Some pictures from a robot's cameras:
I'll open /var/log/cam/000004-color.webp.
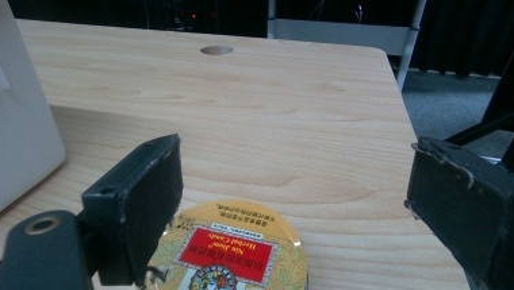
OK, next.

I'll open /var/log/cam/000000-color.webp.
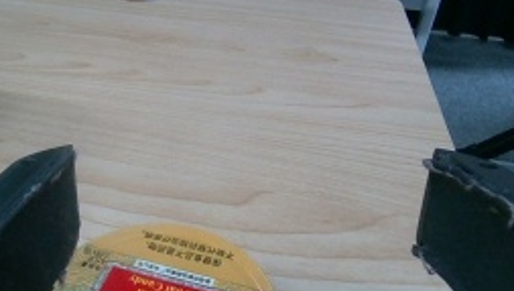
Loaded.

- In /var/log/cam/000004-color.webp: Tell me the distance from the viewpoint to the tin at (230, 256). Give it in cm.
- It's roughly 12.5 cm from the lens.
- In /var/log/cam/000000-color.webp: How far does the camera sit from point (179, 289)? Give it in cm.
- Its depth is about 12.3 cm.
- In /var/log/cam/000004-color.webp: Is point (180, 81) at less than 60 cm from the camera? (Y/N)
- Y.
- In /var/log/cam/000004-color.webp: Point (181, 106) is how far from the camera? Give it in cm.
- The depth is 29.0 cm.
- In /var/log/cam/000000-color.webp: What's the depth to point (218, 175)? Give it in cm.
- About 20.6 cm.
